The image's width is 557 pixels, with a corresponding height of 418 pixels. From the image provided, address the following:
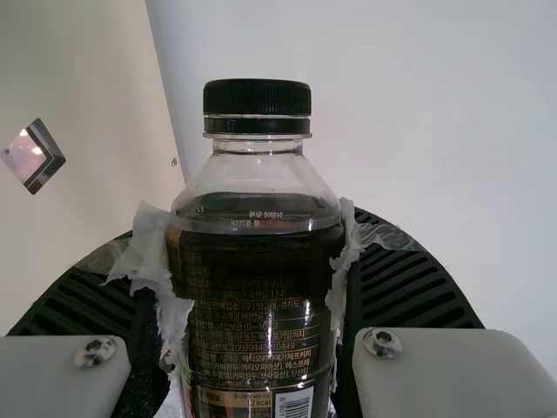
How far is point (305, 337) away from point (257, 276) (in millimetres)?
25

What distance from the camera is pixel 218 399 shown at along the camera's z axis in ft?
0.331

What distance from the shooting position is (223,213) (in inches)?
3.78

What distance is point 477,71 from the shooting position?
15.78 inches

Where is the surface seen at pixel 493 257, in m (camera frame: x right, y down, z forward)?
(0.394, 0.098, 0.615)

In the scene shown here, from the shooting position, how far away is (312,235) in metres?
0.095

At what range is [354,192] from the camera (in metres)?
0.588

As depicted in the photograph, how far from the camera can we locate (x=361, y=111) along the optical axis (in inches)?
18.76

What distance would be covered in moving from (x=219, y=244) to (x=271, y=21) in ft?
1.342

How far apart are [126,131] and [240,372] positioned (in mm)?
435

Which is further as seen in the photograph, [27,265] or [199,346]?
[27,265]

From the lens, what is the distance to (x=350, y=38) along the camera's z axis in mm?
411

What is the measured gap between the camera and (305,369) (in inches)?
4.00

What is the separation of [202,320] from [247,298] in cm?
1.6

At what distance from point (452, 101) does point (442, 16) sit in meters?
0.108

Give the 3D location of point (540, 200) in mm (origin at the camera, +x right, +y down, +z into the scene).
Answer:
(398, -4, 511)

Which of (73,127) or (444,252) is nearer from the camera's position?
(73,127)

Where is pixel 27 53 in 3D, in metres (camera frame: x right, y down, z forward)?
(-0.215, -0.129, 0.288)

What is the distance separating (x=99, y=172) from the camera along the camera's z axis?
43.1 centimetres

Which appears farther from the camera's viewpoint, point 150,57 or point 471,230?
point 471,230

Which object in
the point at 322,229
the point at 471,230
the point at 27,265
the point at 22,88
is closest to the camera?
the point at 322,229

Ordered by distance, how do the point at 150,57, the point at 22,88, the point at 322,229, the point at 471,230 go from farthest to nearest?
the point at 471,230, the point at 150,57, the point at 22,88, the point at 322,229

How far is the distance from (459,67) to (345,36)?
0.141 metres
